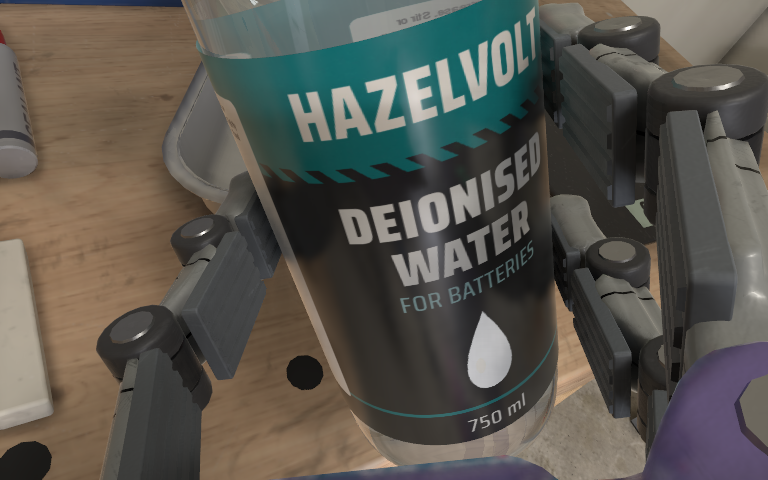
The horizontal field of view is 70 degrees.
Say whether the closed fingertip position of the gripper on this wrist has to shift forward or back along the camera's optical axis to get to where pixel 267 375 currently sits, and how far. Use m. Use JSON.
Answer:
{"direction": "forward", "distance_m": 0.121}

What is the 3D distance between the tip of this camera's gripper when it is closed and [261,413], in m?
0.156

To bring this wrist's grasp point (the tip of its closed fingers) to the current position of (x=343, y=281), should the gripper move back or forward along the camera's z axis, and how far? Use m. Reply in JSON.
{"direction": "back", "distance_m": 0.018}

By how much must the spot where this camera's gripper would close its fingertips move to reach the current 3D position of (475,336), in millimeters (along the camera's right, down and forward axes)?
(17, 35, -10)

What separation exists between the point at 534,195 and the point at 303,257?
5.7 cm

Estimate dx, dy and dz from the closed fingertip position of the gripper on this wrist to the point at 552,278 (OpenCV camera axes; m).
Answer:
(0.042, 0.021, 0.008)

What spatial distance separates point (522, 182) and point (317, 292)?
57 mm

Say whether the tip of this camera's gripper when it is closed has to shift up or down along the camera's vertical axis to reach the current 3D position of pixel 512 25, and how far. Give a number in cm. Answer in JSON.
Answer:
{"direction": "up", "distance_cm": 3.0}

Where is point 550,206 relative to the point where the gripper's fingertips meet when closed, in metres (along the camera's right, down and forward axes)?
(0.042, 0.001, 0.012)

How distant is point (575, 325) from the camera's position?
14.0 centimetres

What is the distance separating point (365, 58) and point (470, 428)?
10.9 cm

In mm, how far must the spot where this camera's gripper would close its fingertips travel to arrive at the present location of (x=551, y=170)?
295

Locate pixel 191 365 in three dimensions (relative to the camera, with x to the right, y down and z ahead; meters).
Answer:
(-0.039, 0.025, 0.110)

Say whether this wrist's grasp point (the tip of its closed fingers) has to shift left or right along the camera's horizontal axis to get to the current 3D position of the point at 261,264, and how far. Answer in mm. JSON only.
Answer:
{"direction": "left", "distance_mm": 38}

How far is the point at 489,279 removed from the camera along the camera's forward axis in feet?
0.422

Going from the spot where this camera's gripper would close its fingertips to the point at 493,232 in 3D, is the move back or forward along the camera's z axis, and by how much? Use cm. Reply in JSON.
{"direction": "back", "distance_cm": 2.4}

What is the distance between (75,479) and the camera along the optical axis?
0.716 ft

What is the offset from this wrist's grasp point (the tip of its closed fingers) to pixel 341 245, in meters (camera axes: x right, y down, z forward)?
(-0.015, 0.012, -0.025)

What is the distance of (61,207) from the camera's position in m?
0.291

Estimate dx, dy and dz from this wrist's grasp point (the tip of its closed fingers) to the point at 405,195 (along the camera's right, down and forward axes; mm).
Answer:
(-1, 2, -36)
